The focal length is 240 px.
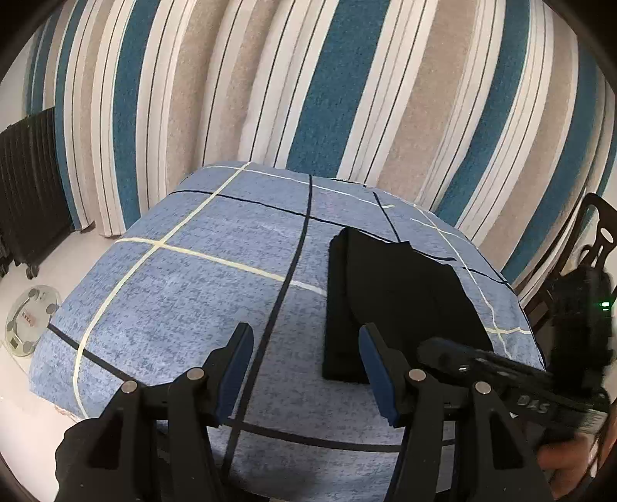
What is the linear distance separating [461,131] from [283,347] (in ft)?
2.48

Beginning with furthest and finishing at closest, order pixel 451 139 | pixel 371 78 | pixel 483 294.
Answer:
pixel 451 139
pixel 371 78
pixel 483 294

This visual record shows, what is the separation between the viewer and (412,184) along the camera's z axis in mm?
592

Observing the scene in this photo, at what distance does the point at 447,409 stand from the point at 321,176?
633mm

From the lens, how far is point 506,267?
2.319 ft

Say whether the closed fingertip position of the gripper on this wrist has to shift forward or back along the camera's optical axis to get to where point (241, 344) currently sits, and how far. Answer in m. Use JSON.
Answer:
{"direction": "back", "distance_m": 0.033}

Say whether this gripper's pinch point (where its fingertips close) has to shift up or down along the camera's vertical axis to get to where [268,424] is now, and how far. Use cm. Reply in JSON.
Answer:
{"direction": "down", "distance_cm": 8.1}

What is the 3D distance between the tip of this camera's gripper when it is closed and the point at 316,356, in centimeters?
7.8

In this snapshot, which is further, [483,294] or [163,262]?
[483,294]

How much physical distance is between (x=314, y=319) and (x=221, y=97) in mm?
586

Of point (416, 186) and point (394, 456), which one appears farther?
point (416, 186)

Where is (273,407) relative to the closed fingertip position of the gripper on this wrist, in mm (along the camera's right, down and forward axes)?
(-23, 71, 23)

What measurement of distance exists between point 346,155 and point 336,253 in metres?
0.40

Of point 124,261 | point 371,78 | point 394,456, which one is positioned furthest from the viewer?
point 371,78

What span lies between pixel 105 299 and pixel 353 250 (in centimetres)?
29.7

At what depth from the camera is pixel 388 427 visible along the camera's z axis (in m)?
0.15

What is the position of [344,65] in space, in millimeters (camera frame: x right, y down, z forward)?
(94, -475, 410)

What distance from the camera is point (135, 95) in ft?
1.36

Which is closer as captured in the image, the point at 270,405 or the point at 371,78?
the point at 270,405

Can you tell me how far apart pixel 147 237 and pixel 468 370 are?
34.7 centimetres

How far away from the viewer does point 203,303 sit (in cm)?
20.5

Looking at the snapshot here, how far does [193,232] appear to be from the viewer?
0.915 feet

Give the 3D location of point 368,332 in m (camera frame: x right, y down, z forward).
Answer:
(0.029, 0.030, 0.103)

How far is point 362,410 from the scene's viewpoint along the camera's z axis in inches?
6.47

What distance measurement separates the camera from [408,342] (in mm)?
211

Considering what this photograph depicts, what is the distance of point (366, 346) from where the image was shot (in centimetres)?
10.0

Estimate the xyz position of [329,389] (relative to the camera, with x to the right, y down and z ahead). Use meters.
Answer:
(0.020, 0.100, 0.173)
